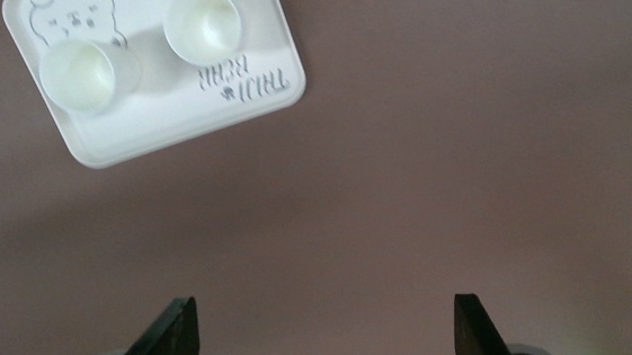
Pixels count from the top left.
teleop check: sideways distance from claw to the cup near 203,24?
16.4 centimetres to the left
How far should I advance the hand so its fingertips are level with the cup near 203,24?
about 36.7 centimetres
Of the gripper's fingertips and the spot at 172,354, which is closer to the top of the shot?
the gripper's fingertips
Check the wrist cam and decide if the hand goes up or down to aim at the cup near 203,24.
up
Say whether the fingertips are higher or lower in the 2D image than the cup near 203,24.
lower
